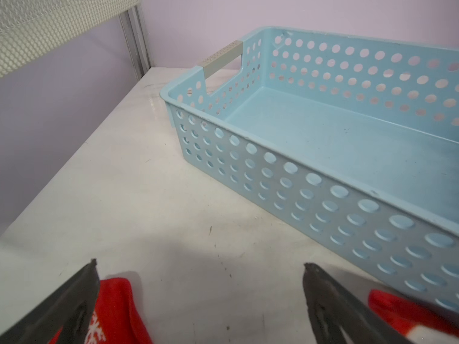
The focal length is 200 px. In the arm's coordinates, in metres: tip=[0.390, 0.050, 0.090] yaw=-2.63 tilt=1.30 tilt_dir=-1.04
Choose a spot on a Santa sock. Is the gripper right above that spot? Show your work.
Santa sock: at (415, 322)
Spot straight below the gripper: (213, 316)
Error right in the picture ≈ 0.130 m
Error up in the picture ≈ -0.006 m
Picture right, in the arm's axes = (cos(yaw), sin(yaw)) = (cos(-2.63), sin(-2.63)) = (-0.872, -0.490)
Picture up, in the arm's axes = (-sin(yaw), cos(yaw)) = (0.490, -0.872)
Move = error right × picture right + error up × picture up = 0.130 × (-0.872, -0.490) + (-0.006) × (0.490, -0.872) = (-0.116, -0.058) m
Goal = tip + move = (0.390, 0.050) + (-0.116, -0.058) = (0.274, -0.008) m
Distance to move = √((-0.116)² + (-0.058)²) = 0.130 m
Lined up (within 0.02 m)? 0.130 ≥ 0.02, so no
